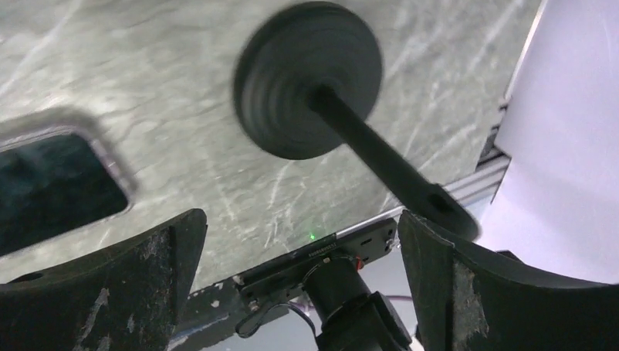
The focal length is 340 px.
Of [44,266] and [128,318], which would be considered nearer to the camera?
[128,318]

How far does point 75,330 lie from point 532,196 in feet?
1.666

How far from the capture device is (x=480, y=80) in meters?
0.324

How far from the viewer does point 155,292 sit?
10.4 centimetres

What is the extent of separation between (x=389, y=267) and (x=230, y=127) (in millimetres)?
359

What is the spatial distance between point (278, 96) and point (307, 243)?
194 mm

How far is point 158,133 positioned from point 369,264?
1.167 ft

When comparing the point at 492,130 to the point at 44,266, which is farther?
the point at 492,130

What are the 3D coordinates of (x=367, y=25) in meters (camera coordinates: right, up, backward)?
(0.039, 0.099, -0.220)

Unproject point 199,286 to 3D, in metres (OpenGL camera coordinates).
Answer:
(-0.108, -0.108, -0.328)

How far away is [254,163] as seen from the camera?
0.263 m

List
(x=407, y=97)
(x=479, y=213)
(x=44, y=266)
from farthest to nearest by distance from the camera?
(x=479, y=213) > (x=407, y=97) > (x=44, y=266)

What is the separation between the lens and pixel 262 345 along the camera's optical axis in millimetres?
469

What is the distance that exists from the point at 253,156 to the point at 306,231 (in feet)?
0.401

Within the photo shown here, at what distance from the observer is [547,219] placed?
431 millimetres

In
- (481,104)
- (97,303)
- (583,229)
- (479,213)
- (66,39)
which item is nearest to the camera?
(97,303)

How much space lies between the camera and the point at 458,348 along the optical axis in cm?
8.8

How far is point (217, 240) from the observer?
299mm

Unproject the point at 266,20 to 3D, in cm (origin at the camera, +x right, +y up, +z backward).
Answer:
(-2.6, 9.2, -20.0)

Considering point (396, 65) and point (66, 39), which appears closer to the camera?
point (66, 39)

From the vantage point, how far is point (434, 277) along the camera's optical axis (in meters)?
0.105

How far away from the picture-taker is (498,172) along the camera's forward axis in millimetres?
462

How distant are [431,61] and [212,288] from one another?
0.296 m
